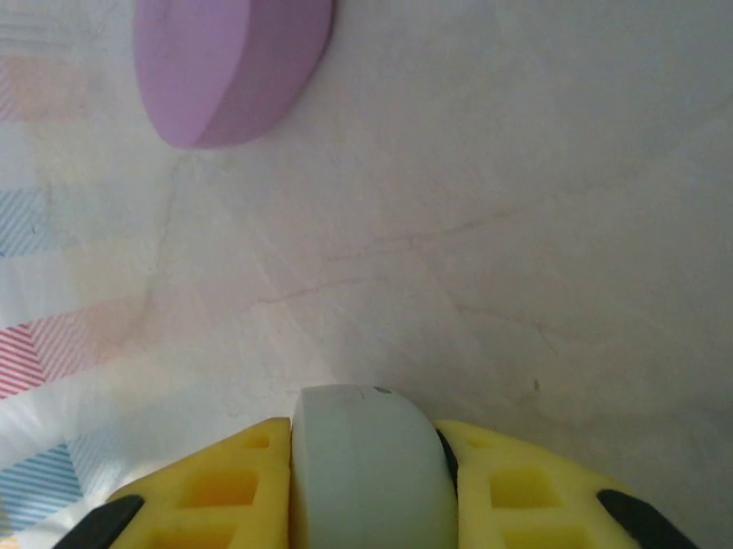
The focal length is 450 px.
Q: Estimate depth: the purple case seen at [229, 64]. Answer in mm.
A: 87mm
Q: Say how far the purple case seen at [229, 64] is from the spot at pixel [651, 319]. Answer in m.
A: 0.087m
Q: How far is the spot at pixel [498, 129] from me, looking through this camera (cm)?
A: 7.9cm
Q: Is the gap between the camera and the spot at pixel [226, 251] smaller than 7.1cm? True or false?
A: false
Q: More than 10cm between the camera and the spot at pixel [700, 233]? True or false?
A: false
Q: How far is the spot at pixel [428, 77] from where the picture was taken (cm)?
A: 8.6cm
